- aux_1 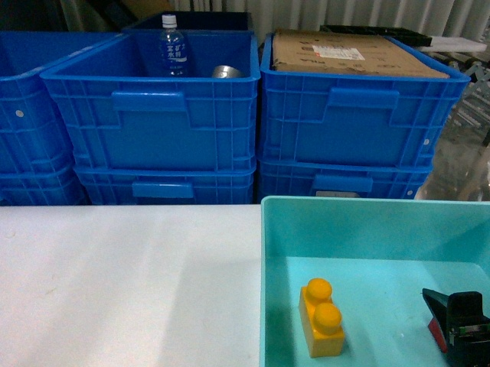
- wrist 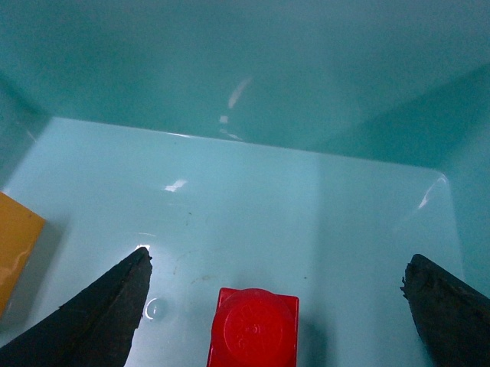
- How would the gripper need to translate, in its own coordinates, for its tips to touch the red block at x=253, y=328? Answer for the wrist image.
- 0.3 in to the left, 0.5 in down, 0.7 in back
